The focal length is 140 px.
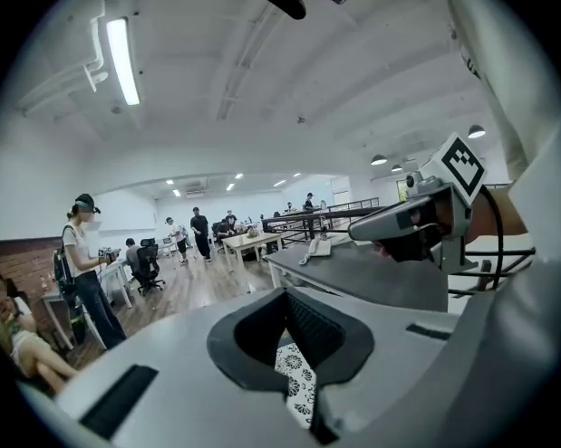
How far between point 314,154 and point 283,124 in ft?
4.307

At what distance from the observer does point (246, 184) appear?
510.7 cm

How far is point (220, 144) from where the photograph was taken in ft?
8.319

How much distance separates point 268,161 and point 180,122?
214.2 cm

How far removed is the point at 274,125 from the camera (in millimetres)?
3139

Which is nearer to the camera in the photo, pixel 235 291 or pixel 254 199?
pixel 235 291

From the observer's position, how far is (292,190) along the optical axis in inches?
204.92

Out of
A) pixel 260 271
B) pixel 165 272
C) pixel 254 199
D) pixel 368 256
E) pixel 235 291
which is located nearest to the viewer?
pixel 368 256

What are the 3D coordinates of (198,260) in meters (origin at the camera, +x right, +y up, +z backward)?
(-2.852, -1.264, -4.273)

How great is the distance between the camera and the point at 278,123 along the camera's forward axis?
317.1cm

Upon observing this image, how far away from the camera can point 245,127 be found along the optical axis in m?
2.764

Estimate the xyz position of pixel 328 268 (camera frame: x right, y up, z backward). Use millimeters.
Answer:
(290, -271, -785)

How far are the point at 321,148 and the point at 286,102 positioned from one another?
2028 millimetres

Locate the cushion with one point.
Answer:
(296, 383)

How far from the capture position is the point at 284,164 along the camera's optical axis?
3.418 m

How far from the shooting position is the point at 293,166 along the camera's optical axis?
3574 mm

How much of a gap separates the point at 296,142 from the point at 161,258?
288.73 inches

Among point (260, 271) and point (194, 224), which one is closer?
point (260, 271)
